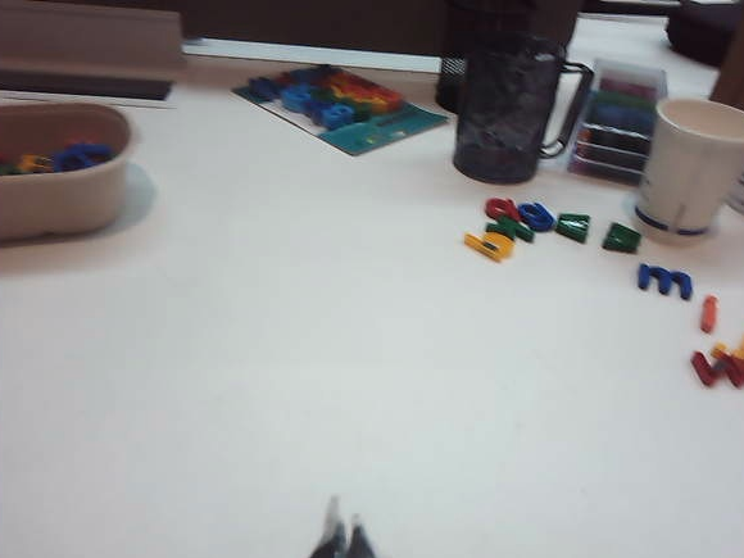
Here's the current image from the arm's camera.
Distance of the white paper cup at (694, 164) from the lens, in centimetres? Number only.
38.1

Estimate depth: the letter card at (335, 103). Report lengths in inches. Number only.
21.4

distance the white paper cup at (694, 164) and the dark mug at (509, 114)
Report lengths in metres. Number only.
0.134

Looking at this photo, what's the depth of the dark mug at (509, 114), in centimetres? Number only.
43.9

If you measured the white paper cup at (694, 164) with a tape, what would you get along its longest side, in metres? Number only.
0.096

